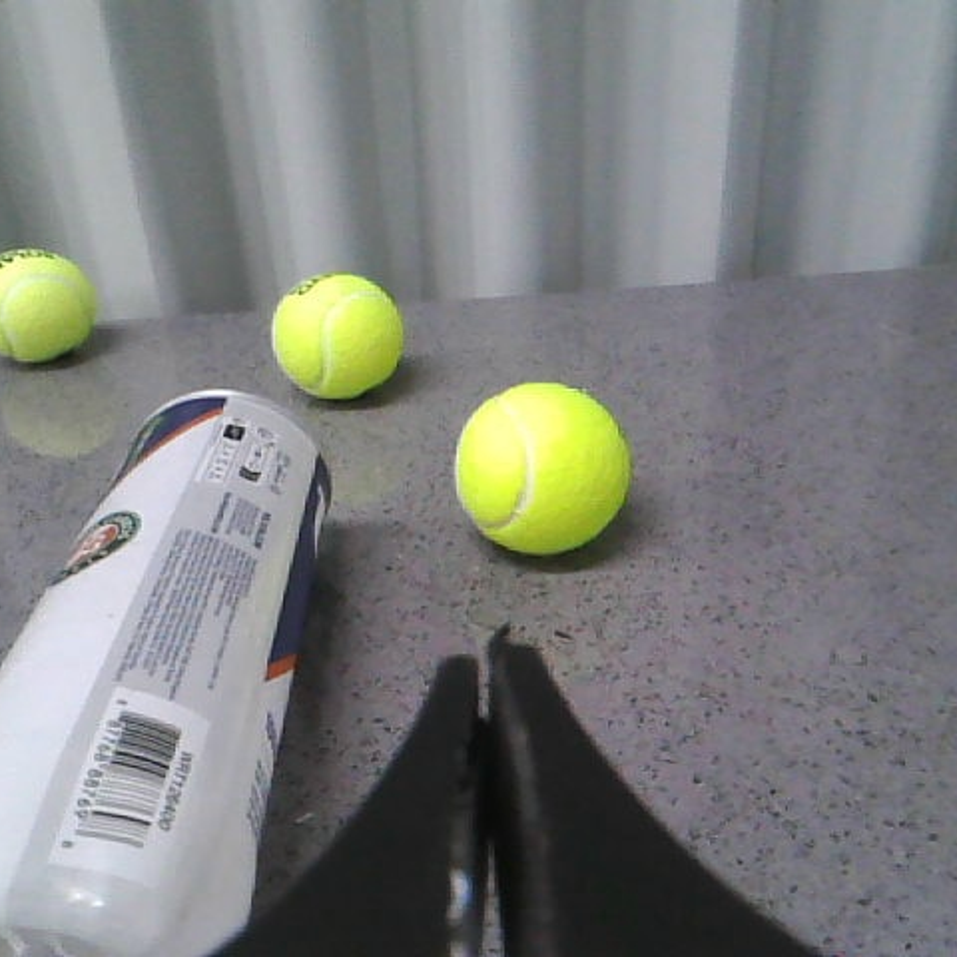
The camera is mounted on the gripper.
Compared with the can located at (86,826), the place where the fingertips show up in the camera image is higher.
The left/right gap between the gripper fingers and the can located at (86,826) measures 0.079 meters to the left.
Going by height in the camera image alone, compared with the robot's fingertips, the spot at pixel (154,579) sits higher.
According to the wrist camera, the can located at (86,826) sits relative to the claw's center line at 0.066 meters down.
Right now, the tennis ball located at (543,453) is 0.239 meters from the gripper tips.
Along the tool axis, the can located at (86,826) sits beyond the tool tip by 0.058 meters.
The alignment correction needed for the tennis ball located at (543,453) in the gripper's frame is 0.021 meters to the right and 0.052 meters down.
